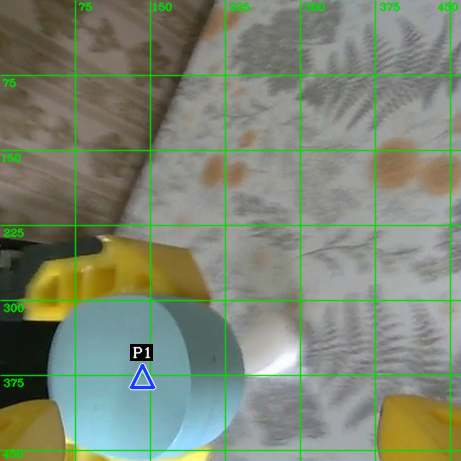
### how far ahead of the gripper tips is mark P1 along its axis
20 millimetres

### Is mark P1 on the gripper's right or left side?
left

